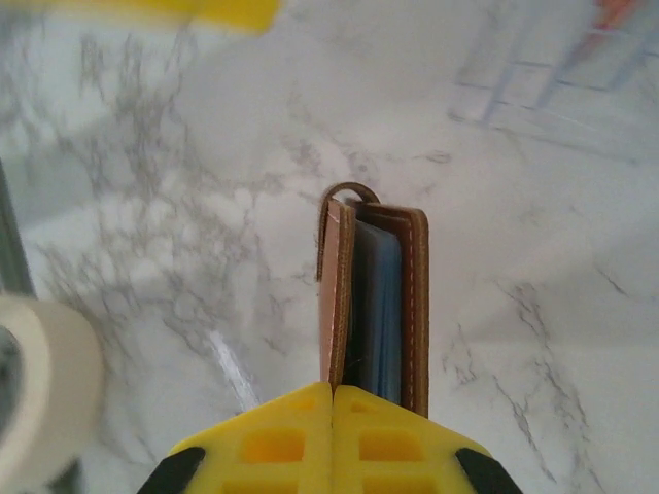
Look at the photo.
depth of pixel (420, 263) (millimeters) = 97
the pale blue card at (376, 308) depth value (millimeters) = 99
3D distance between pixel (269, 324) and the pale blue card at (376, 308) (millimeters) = 140
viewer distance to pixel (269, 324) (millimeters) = 229
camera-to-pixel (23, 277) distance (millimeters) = 295
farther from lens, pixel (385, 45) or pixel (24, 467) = pixel (385, 45)
